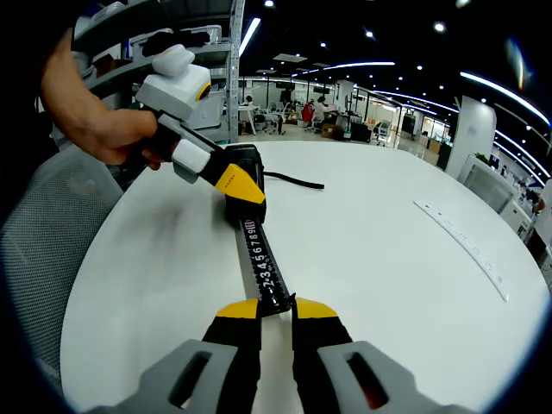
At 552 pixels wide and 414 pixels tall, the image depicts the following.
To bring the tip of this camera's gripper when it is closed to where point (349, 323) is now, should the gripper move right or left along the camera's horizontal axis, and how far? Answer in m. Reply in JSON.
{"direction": "right", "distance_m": 0.053}

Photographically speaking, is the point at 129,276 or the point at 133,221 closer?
the point at 129,276

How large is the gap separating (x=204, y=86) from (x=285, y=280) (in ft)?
0.684

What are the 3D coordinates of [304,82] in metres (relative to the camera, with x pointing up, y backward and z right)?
(4.624, -5.208, 0.890)

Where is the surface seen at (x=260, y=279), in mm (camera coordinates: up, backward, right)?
(-51, -133, -14)

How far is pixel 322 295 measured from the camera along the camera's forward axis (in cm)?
14.5

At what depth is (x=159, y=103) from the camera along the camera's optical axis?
4.65 inches

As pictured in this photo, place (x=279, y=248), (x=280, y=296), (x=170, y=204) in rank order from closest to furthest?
(x=280, y=296), (x=279, y=248), (x=170, y=204)

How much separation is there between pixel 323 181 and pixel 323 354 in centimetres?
31.4

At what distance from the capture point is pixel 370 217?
0.245m

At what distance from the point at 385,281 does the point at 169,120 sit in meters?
0.260

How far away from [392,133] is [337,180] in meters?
6.386

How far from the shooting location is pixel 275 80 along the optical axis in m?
5.169

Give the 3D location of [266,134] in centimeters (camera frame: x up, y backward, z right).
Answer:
(198.1, -426.5, -34.0)

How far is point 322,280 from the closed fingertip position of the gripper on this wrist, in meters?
0.048

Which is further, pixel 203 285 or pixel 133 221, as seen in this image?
pixel 133 221

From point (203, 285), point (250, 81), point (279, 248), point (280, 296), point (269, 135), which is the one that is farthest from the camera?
point (250, 81)

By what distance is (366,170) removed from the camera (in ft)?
1.366

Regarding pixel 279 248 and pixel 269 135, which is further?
pixel 269 135

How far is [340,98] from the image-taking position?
5.037 metres

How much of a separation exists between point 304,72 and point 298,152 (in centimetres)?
659.3

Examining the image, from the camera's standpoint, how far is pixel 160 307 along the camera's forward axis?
0.388 feet

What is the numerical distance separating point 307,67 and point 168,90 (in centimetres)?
686.5

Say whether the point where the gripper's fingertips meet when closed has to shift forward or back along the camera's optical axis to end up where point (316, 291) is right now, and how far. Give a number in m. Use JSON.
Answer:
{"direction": "forward", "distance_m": 0.023}

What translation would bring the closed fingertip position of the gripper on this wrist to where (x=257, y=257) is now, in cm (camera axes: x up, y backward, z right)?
(2.3, -3.1, -2.3)

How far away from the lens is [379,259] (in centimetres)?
18.0

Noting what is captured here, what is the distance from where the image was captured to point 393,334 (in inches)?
4.20
